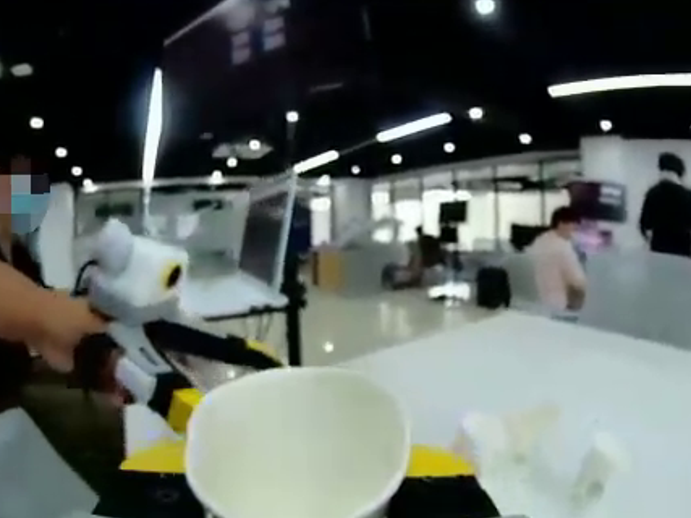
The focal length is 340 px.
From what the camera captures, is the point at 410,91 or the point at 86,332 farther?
the point at 410,91

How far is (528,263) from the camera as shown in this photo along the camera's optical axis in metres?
1.927

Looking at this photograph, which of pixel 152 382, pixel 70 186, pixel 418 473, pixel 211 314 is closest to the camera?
pixel 418 473

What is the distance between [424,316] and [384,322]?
62.9 centimetres

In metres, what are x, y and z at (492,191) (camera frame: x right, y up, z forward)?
(2.612, 1.211, 5.604)

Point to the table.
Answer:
(665, 450)

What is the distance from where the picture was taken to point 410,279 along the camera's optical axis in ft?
19.702

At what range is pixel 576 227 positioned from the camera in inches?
71.36

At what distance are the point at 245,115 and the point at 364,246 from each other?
209.11 inches

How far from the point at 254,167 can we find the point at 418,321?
12.172 feet

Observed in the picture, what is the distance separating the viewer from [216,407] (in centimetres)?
9.0

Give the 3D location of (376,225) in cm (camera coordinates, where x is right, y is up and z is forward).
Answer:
(53.7, 57.4, 591.8)

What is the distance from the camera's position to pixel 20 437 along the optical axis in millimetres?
147

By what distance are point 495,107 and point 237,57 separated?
4333mm

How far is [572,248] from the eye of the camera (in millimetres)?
1800

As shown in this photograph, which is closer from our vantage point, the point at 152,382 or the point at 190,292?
the point at 152,382

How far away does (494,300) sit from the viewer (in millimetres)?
4417

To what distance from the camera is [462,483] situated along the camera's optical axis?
0.250 feet
